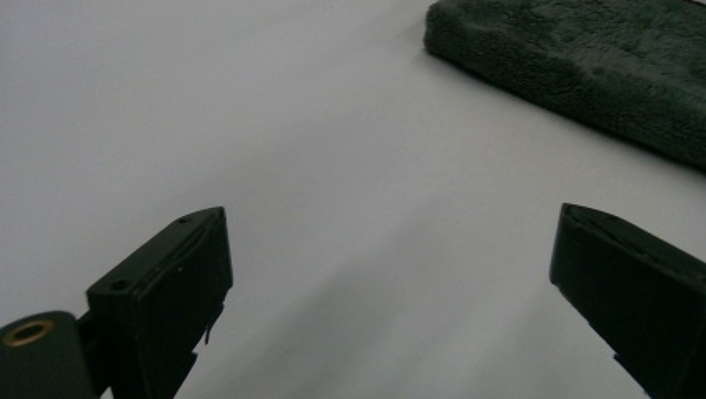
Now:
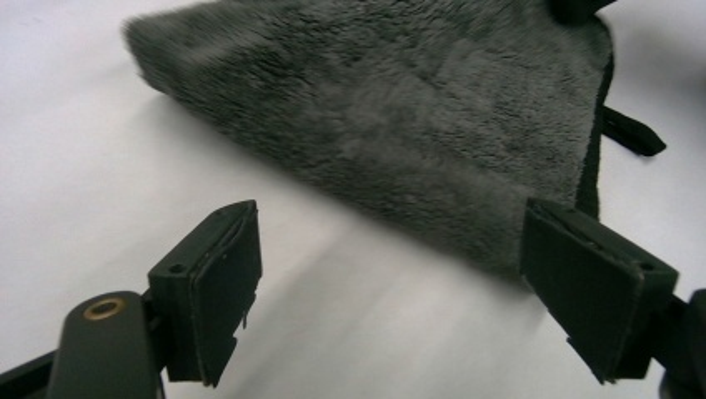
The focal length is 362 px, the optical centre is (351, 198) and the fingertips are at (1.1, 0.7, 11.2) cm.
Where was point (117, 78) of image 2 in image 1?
[393, 44]
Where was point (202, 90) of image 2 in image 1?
[480, 46]
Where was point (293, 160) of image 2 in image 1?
[543, 90]
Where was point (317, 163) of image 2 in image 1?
[559, 92]
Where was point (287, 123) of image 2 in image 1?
[538, 66]
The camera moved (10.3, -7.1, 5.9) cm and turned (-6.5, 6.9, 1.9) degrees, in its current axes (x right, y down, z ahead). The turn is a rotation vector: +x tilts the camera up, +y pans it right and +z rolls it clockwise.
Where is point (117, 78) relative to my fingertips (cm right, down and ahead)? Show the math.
In image 1: (393, 44)
Lens distortion: small
Without the rotation = (393, 44) rotated by (6.5, -6.9, -1.9) degrees = (344, -7)
Disparity in x = 344 - 117 = 227 px
Pixels from centre = 344 - 351 = -7 px
Depth = (focal length * move right - pixels from centre * move ahead) / disparity = (362 * 10.3 - (-7) * 5.9) / 227 = (3728.6 - (-41.3)) / 227 = 3769.9 / 227 = 16.6 cm
Right of the camera ~ -10.9 cm
Down from the camera ~ -5.6 cm
From the fingertips = (right, down, depth) - fingertips = (-10.9, -5.6, 16.6) - (1.1, 0.7, 11.2) = (-12.0, -6.3, 5.4) cm
Between the fingers? no
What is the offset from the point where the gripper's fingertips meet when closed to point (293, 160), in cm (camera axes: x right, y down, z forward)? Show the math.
In image 1: (543, 90)
Lens distortion: small
Without the rotation = (543, 90) rotated by (6.5, -6.9, -1.9) degrees = (493, 45)
Disparity in x = 493 - 293 = 200 px
Pixels from centre = 493 - 351 = 142 px
Depth = (focal length * move right - pixels from centre * move ahead) / disparity = (362 * 10.3 - 142 * 5.9) / 200 = (3728.6 - 837.8) / 200 = 2890.8 / 200 = 14.5 cm
Right of the camera = (x - centre x) * depth / focal length = (293 - 351) * 14.5 / 362 = -2.3 cm
Down from the camera = (y - centre y) * depth / focal length = (160 - 198) * 14.5 / 362 = -1.5 cm
From the fingertips = (right, down, depth) - fingertips = (-2.3, -1.5, 14.5) - (1.1, 0.7, 11.2) = (-3.4, -2.2, 3.3) cm
Between the fingers? no
